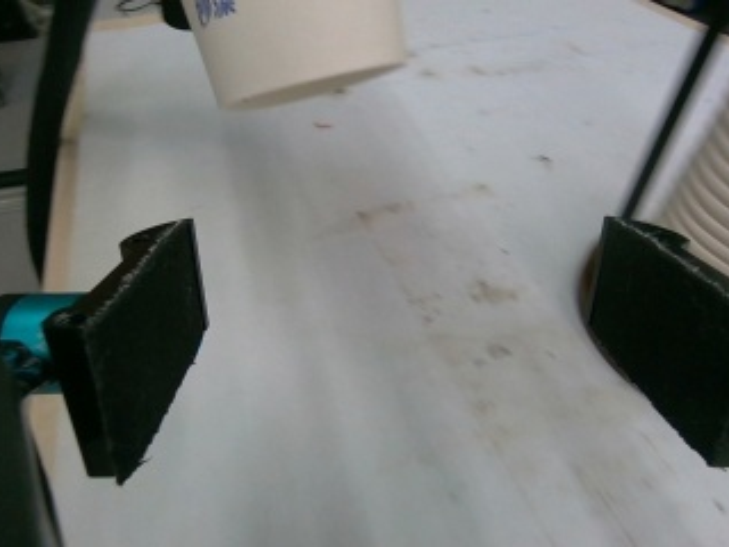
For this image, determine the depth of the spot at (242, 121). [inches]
12.6 inches.
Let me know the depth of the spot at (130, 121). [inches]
12.6 inches.
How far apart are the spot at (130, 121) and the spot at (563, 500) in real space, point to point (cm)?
31.9 centimetres.
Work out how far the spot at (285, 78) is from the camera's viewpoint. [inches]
4.7 inches.
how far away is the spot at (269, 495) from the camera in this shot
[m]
0.157 metres.
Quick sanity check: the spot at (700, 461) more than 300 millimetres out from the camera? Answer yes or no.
No.
